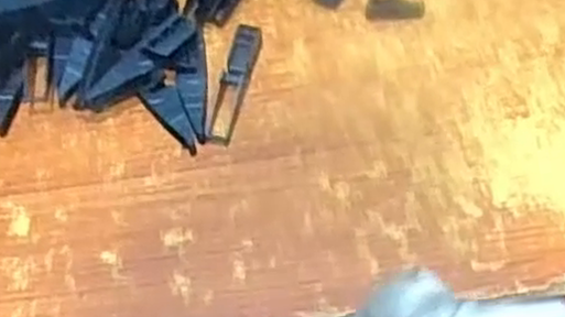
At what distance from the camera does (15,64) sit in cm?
43.5

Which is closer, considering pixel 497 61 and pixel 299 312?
pixel 299 312

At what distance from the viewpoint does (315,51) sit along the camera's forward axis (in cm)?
45.0

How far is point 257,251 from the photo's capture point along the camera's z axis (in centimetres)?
38.9

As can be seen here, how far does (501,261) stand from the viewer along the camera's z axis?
0.384 m

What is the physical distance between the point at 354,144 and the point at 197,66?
0.293 feet

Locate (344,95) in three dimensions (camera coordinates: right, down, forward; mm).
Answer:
(31, -32, 433)

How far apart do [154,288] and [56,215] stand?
6.2 centimetres

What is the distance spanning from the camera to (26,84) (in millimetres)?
435

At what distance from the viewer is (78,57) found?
43.7cm

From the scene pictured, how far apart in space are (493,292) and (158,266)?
0.492 ft

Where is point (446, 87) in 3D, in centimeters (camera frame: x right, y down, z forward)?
(8.3, -3.6, 43.4)

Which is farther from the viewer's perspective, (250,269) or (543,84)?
(543,84)

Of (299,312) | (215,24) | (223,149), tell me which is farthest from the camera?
(215,24)

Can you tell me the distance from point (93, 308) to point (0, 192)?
0.261 ft

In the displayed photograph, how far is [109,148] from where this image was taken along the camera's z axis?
1.385 ft

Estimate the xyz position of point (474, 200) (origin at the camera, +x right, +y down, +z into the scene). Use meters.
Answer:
(0.089, 0.020, 0.400)

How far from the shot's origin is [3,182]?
0.413 metres

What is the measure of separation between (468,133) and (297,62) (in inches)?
3.75

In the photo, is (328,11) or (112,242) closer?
(112,242)

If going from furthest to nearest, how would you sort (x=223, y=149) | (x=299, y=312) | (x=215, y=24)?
(x=215, y=24), (x=223, y=149), (x=299, y=312)

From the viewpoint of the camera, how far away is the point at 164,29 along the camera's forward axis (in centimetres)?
43.3

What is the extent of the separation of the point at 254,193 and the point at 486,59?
0.461 feet
